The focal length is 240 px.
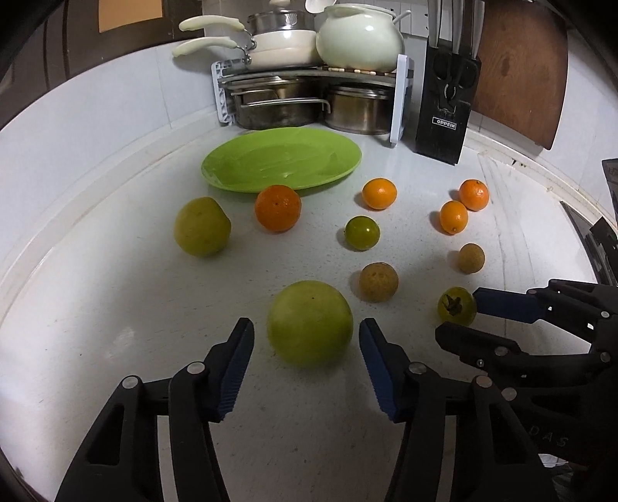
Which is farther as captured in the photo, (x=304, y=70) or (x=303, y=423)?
(x=304, y=70)

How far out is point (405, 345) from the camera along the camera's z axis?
0.462 feet

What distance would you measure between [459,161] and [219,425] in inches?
19.53

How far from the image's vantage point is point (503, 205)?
0.257m

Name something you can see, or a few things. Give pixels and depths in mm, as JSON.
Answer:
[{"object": "shiny green plate", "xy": [281, 159], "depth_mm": 316}, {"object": "black knife block", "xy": [446, 112], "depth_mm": 279}, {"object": "small green tomato", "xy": [457, 306], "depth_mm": 132}, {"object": "rack", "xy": [313, 73], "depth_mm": 311}]

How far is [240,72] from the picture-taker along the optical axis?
37.4 centimetres

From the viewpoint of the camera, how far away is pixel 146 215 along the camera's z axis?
0.250 meters

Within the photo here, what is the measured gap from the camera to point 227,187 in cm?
23.8

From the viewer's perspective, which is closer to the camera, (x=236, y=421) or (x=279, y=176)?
(x=236, y=421)

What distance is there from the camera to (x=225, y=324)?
0.155 meters

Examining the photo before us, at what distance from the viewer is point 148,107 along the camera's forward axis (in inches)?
12.35

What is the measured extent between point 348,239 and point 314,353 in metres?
0.105

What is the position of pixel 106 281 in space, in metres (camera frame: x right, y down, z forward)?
(-0.206, 0.020, 0.180)

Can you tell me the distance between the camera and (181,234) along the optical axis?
0.169m

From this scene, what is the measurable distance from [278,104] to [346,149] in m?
0.192

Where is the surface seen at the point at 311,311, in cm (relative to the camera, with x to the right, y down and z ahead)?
(0.2, 2.4, 11.1)

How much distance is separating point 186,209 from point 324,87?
41.2cm
